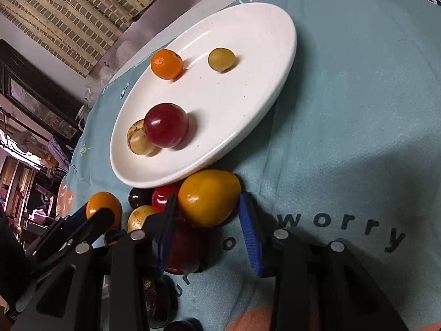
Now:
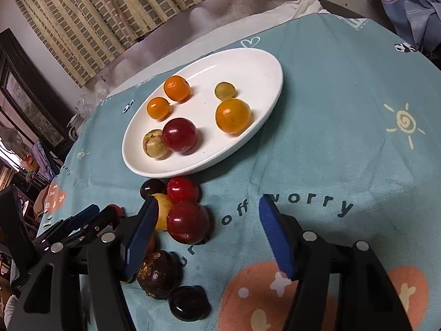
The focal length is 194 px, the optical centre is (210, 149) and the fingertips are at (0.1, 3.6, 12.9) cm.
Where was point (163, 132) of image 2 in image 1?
[144, 124]
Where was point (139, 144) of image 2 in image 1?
[125, 139]
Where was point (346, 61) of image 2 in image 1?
[376, 9]
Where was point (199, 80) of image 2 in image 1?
[194, 51]
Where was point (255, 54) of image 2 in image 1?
[257, 9]
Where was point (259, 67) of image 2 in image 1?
[262, 25]
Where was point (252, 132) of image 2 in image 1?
[260, 114]
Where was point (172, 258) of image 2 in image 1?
[165, 285]
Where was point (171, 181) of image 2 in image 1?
[156, 191]
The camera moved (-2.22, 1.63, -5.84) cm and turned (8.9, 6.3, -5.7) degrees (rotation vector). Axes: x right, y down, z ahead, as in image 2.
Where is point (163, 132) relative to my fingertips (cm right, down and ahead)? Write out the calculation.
In image 1: (144, 124)
Lens distortion: small
Without the rotation = (144, 124) rotated by (-8.9, -6.3, 5.7) degrees = (121, 146)
Parallax in x = 121 - 163 = -42 px
Pixels from centre = 121 - 210 = -89 px
Depth = (focal length * move right - pixels from centre * move ahead) / parallax = (194 * (-2.22) - (-89) * (-5.84)) / (-42) = (-430.68 - 519.76) / (-42) = -950.44 / (-42) = 22.6 cm
Right of the camera = (x - centre x) * depth / focal length = (163 - 210) * 22.6 / 194 = -5.5 cm
Down from the camera = (y - centre y) * depth / focal length = (132 - 149) * 22.6 / 194 = -2.0 cm
From the fingertips = (right, down, depth) - fingertips = (-5.5, -2.0, 22.6) - (0.1, 3.6, 12.9) = (-5.6, -5.6, 9.7) cm
Between the fingers? no
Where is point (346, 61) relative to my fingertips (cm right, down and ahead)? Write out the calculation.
In image 1: (376, 9)
Lens distortion: too large to triangulate
Depth by eye ≈ 17.1 cm
Right of the camera ≈ 16.3 cm
Down from the camera ≈ -10.5 cm
From the fingertips = (right, down, depth) - fingertips = (16.3, -10.5, 17.1) - (0.1, 3.6, 12.9) = (16.2, -14.1, 4.2) cm
Between the fingers? no
